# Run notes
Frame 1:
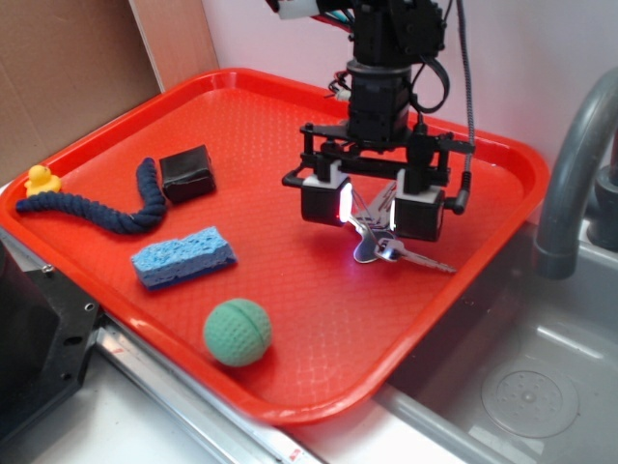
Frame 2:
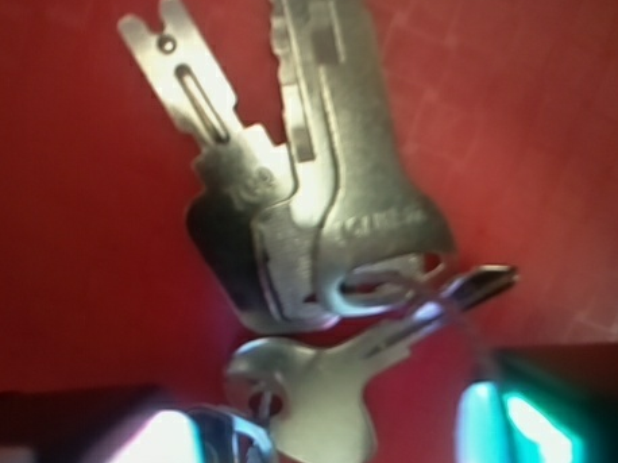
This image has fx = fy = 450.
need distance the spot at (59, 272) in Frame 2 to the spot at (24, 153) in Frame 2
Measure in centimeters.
1.8 cm
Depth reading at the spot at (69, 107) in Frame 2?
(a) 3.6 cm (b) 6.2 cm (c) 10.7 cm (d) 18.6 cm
b
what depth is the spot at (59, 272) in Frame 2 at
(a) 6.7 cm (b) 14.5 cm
a
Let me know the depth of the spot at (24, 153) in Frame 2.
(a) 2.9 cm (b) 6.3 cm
b
